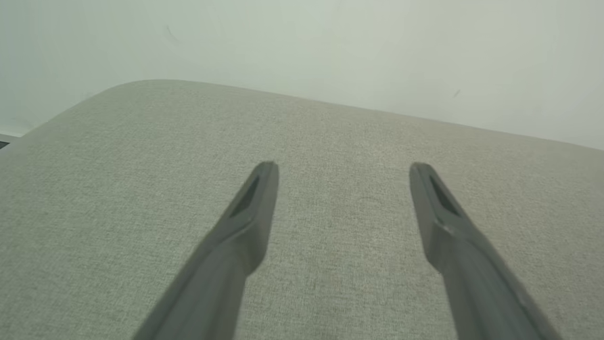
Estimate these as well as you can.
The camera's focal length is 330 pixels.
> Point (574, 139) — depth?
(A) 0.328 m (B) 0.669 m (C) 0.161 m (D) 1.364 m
B
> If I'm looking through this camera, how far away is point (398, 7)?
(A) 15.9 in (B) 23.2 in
B
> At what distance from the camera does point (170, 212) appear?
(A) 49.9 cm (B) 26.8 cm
B
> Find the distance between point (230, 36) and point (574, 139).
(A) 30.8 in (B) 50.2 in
A
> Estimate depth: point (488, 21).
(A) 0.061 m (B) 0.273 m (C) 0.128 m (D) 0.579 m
D
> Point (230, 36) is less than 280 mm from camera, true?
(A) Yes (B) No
B
